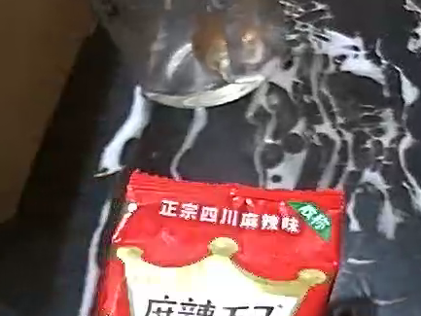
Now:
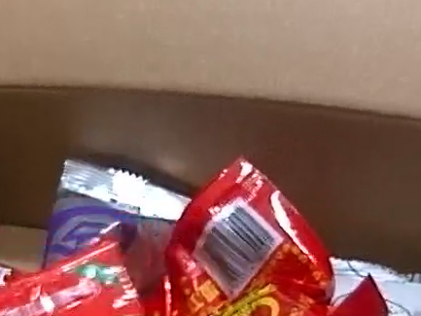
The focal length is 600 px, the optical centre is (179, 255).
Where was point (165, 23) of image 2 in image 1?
out of view
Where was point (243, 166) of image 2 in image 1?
out of view
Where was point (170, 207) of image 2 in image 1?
out of view
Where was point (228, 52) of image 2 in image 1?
out of view
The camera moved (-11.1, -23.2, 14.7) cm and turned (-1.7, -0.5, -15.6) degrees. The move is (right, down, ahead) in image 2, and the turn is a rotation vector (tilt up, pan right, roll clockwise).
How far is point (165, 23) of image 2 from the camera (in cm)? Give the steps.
Match in image 1: out of view, so can't triangulate
Depth ≈ 21.3 cm
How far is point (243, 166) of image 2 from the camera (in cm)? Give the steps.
Match in image 1: out of view, so can't triangulate
Depth ≈ 20.4 cm
